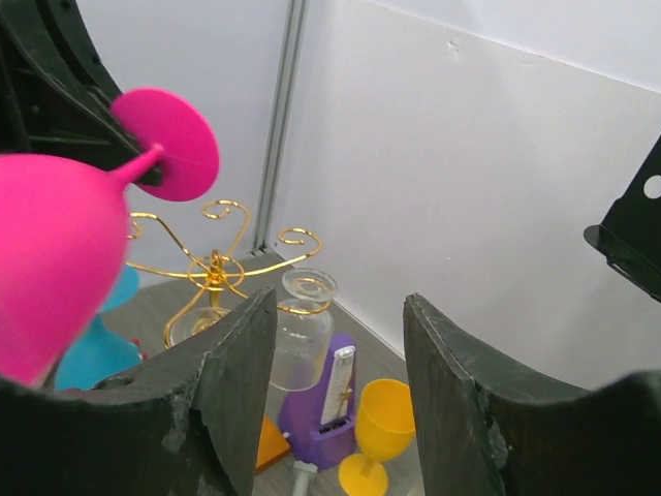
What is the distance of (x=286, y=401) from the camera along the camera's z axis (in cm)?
67.3

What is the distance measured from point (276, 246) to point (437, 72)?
1.954 ft

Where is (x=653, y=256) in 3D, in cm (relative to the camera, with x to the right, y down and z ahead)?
(29.9, 0.8, 39.9)

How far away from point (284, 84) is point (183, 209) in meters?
0.345

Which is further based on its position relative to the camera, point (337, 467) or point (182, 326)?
point (337, 467)

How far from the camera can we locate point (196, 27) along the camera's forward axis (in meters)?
0.793

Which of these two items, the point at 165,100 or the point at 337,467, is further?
the point at 337,467

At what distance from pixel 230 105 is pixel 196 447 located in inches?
36.45

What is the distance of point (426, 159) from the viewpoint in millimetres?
777

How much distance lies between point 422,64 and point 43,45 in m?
0.612

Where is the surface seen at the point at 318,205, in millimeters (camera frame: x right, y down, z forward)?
(-25, -95, 996)

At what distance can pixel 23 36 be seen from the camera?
0.241 metres

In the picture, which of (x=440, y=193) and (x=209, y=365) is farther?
(x=440, y=193)

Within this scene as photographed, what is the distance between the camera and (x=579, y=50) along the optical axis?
0.575 meters

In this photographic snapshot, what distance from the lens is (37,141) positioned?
0.882 feet

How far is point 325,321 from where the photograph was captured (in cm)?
43.8

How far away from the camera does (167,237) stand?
983 millimetres
